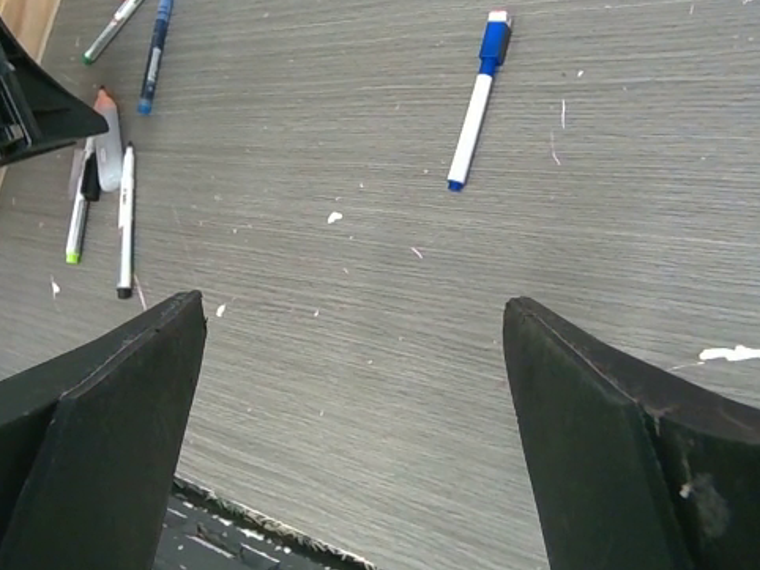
> Forward gap along the gripper's axis between gripper tips and the slim white pen at (125, 219)? (in millimeters)
Approx. 243mm.
> What left-right shift would put the TCP in line with the slim white pen at (125, 219)? (in millimeters)
186mm left, approximately.
